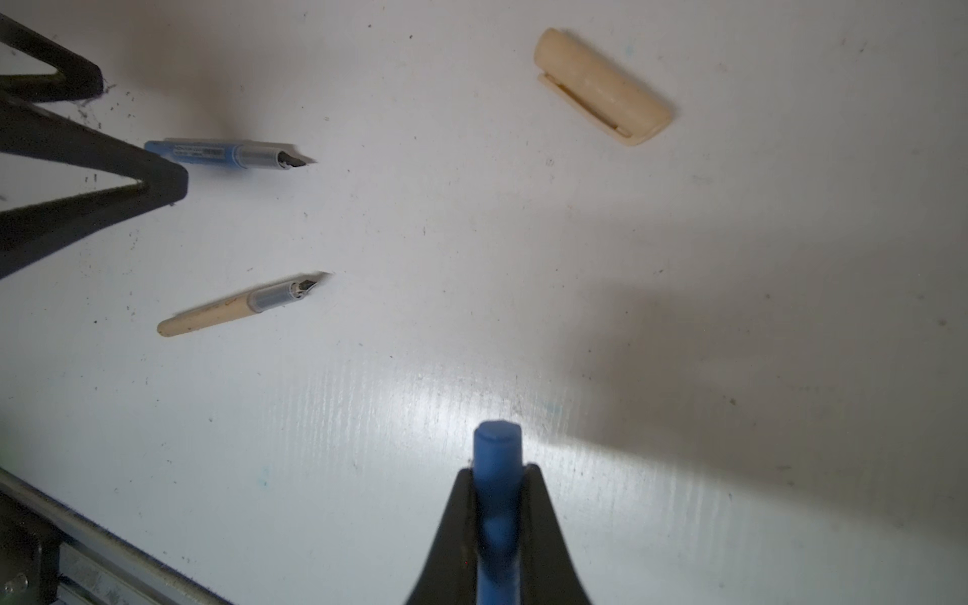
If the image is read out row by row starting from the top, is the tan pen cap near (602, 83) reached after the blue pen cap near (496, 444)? no
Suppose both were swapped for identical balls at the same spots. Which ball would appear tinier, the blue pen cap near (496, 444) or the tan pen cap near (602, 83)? the tan pen cap
